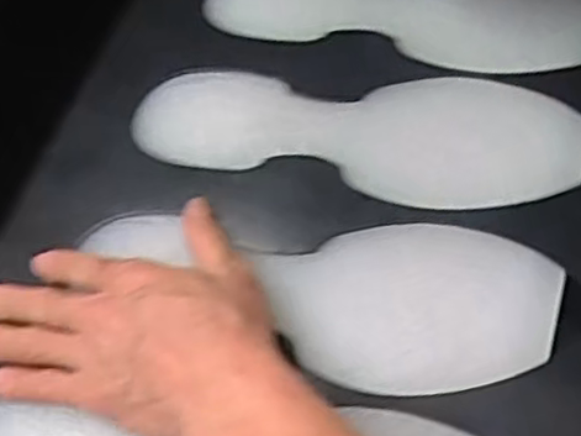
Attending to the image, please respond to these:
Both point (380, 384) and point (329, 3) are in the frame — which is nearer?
point (380, 384)

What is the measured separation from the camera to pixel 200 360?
37.9cm

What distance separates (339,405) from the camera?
412 millimetres

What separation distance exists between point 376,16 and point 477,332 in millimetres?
233

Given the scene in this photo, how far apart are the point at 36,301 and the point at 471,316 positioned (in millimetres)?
234

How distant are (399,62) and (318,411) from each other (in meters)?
0.258

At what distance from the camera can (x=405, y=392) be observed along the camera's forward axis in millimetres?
410

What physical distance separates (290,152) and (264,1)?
12.6cm

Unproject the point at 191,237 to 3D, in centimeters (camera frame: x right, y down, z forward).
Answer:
(-5.4, 1.1, 45.5)

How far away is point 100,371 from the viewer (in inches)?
16.10

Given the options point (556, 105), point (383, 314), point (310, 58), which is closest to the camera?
point (383, 314)

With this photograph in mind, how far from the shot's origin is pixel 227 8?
565 mm

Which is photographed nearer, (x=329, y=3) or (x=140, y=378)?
(x=140, y=378)

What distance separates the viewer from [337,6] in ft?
1.817

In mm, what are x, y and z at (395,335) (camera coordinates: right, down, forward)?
(56, 62, 428)

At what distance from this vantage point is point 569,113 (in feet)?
1.594

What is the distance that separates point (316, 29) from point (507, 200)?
182 millimetres

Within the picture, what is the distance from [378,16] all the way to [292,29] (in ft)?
0.190

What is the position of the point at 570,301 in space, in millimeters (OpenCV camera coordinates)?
(154, 46, 433)

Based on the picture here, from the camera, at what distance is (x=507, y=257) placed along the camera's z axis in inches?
17.43

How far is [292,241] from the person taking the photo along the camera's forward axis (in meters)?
0.465

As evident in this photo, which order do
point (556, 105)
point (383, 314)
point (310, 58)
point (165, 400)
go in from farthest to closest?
point (310, 58)
point (556, 105)
point (383, 314)
point (165, 400)

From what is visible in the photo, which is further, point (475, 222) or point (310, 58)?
point (310, 58)
